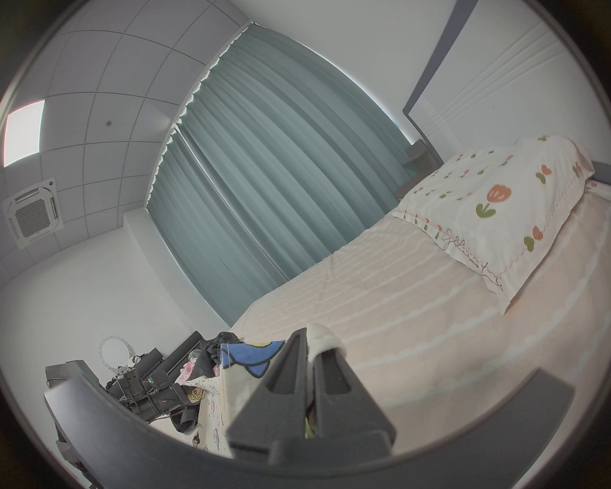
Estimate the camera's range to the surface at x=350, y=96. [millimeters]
About 1016 millimeters.
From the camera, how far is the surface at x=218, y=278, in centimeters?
About 211.7 centimeters.
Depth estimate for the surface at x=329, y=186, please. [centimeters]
About 131.3 centimeters.
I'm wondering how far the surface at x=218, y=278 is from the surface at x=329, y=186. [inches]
About 74.1 inches.
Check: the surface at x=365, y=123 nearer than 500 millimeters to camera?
Nope.
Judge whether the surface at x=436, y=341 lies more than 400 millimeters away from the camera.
Nope.
